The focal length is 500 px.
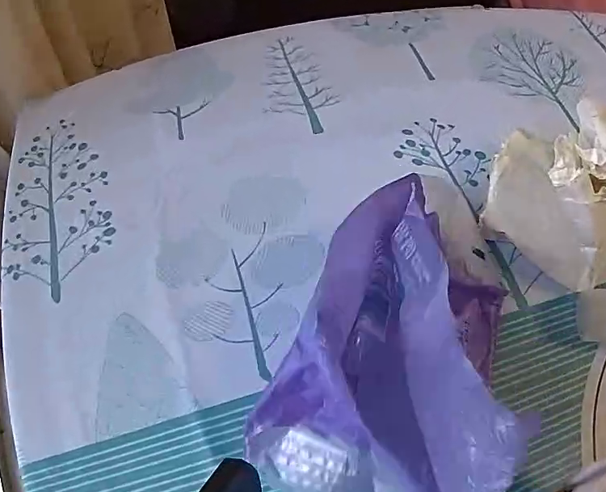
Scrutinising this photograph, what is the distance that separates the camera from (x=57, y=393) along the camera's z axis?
0.695 feet

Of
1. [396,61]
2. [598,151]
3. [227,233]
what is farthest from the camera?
[396,61]

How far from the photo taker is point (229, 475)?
0.096 metres

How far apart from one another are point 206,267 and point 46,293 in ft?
0.299

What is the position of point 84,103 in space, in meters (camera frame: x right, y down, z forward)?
(-0.155, -0.100, 0.310)

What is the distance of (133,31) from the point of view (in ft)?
1.901

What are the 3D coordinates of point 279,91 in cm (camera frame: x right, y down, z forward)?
(-1.9, -9.6, 30.2)

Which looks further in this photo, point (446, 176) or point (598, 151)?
point (446, 176)

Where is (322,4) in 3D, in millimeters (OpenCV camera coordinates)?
(8, -439, 837)

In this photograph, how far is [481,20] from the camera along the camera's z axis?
35.0cm

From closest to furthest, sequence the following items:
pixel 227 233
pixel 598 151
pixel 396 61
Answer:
pixel 598 151 < pixel 227 233 < pixel 396 61

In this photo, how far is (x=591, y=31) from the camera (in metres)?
0.355

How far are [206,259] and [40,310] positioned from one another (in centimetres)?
9.5

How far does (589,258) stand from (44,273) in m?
0.283

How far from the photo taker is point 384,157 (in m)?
0.273

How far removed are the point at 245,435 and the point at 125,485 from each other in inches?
2.56

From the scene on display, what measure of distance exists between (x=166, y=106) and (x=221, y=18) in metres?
0.640

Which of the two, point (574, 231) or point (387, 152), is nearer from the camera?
point (574, 231)

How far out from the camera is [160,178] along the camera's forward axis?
271 mm

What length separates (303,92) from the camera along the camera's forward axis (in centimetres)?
30.1

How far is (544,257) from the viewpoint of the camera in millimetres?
225

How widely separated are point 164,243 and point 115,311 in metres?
0.042

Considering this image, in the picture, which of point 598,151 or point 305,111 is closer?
point 598,151
